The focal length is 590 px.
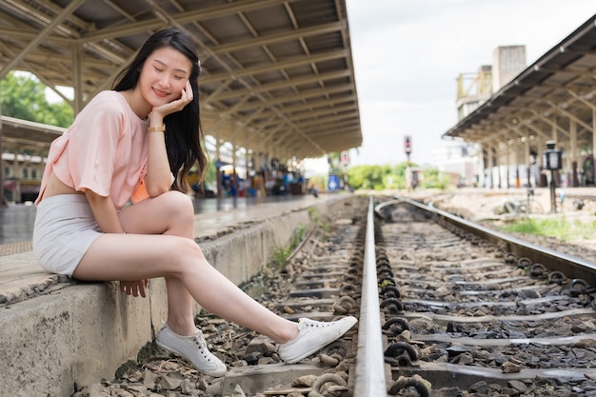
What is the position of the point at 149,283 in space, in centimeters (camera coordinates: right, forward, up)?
(-77, 302, -44)

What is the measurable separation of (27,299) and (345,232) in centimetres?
853

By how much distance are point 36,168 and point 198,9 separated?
27.4 meters

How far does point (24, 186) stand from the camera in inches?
1076

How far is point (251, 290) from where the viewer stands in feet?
16.2

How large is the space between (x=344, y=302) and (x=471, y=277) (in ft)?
6.28

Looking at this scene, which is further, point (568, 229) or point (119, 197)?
point (568, 229)

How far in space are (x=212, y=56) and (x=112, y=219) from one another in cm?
1283

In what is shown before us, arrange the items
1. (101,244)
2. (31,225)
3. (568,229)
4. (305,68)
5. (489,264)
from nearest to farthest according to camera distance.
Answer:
1. (101,244)
2. (489,264)
3. (31,225)
4. (568,229)
5. (305,68)

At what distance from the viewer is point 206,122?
26125 mm

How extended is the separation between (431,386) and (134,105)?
5.53ft

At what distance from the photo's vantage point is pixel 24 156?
3070 cm

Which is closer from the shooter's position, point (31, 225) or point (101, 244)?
point (101, 244)

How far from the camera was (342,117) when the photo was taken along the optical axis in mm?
30750

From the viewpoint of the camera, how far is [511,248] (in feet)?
20.9

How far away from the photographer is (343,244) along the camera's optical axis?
833cm

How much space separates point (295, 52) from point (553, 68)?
323 inches

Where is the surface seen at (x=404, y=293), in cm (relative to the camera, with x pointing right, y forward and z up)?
(75, 415, -67)

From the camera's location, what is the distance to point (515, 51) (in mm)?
53344

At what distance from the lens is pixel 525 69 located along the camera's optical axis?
64.8 ft

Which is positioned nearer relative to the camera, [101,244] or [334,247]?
[101,244]

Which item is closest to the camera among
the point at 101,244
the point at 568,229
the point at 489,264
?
the point at 101,244

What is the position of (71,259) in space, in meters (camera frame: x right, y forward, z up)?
(-0.90, 2.35, -0.24)
